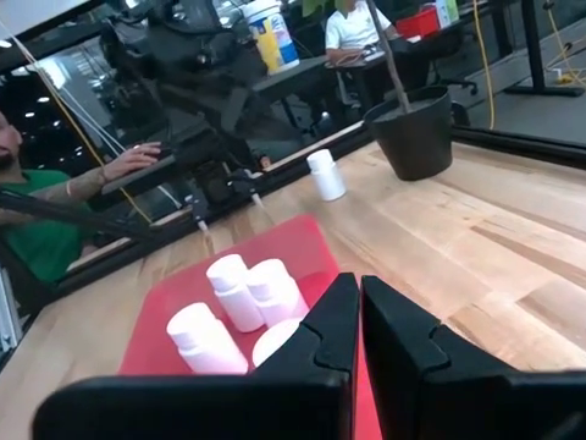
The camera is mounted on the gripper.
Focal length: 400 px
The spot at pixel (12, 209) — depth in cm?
71 cm

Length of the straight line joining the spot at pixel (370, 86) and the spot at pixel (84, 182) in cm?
214 cm

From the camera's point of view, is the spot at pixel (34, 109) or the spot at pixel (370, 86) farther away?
The spot at pixel (34, 109)

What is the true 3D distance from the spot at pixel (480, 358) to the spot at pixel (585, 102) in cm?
344 cm

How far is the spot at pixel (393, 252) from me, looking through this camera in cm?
41 cm

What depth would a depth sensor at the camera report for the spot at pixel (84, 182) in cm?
135 cm

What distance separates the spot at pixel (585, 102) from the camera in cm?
266 cm

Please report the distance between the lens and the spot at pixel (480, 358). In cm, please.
6 cm

